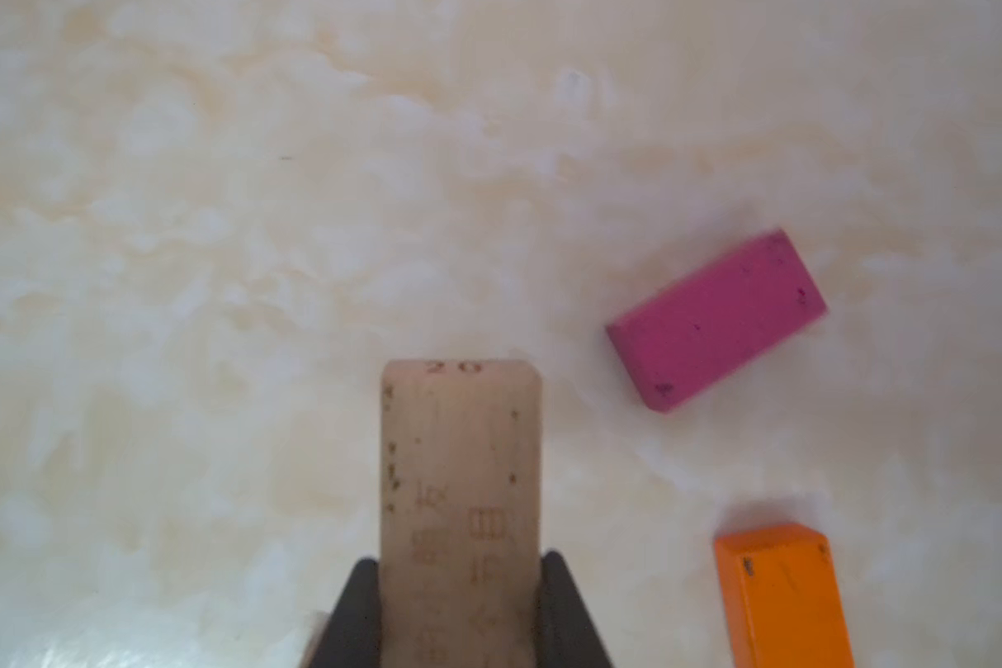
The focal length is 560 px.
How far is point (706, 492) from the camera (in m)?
0.178
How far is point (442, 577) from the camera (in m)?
0.077
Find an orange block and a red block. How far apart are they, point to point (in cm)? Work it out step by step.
Orange block: at (776, 566), depth ≈ 16.3 cm
Red block: at (749, 298), depth ≈ 17.1 cm
Gap across the image ≈ 7.3 cm
Depth gap = 17.1 - 16.3 = 0.8 cm
Total distance = √(gap across the image² + depth gap²) = √(7.3² + 0.8²) = 7.3 cm
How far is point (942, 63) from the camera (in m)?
0.199
